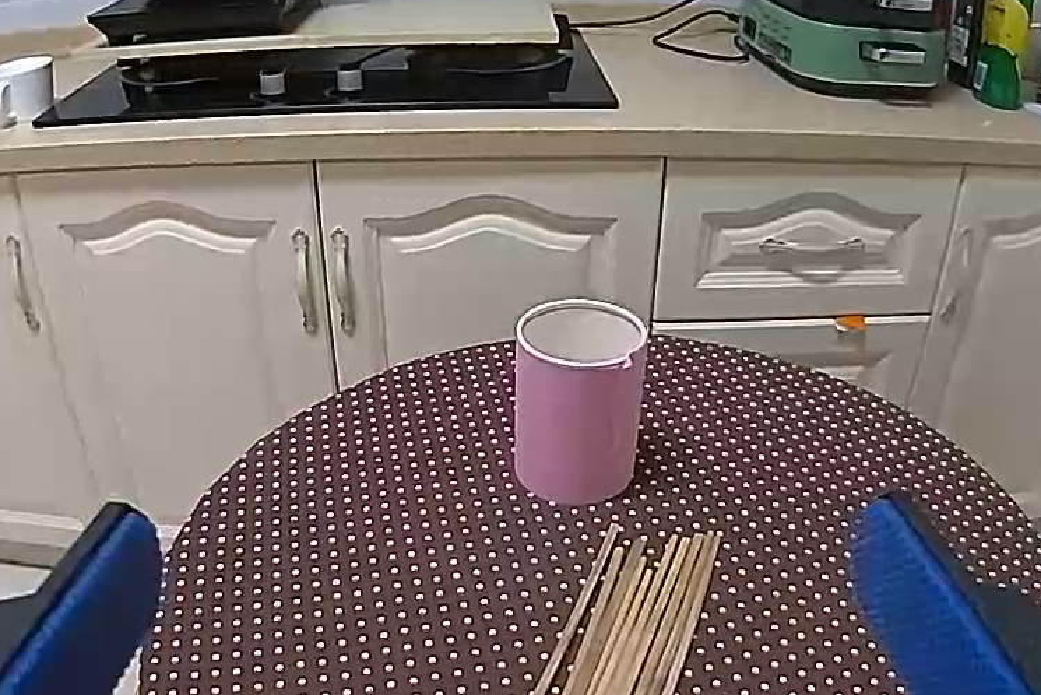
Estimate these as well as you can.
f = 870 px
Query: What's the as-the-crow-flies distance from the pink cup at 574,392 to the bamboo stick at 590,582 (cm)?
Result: 11 cm
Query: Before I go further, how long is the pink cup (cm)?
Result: 13 cm
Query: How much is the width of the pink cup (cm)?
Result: 8 cm
